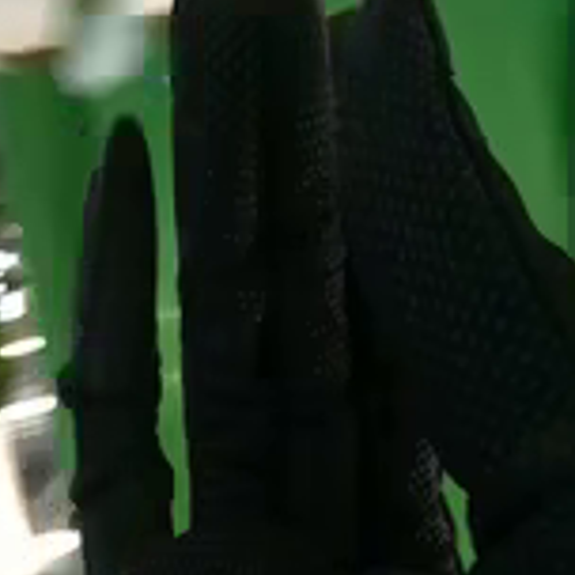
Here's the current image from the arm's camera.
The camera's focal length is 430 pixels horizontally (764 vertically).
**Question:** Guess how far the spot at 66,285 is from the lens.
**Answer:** about 122.6 cm

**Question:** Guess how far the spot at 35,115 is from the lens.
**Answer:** about 116.7 cm

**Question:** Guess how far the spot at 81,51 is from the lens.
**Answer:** about 19.9 cm

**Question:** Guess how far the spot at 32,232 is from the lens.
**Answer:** about 118.7 cm

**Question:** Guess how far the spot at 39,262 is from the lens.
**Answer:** about 119.8 cm

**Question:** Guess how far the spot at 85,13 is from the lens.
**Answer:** about 19.6 cm

